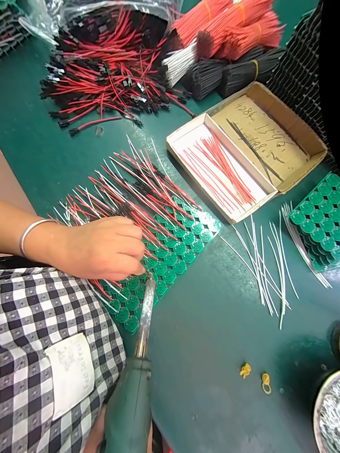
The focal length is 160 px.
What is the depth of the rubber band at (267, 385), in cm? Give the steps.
Edges: (264, 372), (267, 394)
Actual span ≈ 3.2 cm
Span in the image = √((267 − 264)² + (394 − 372)²) = 22 px
Depth = focal length × actual span / span in the image = 160 × 3.2 / 22 = 23.3 cm
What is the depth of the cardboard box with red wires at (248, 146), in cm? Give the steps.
Edges: (198, 189), (294, 112)
Actual span ≈ 21.6 cm
Span in the image = √((294 − 198)² + (189 − 112)²) = 123 px
Depth = focal length × actual span / span in the image = 160 × 21.6 / 123 = 28.1 cm
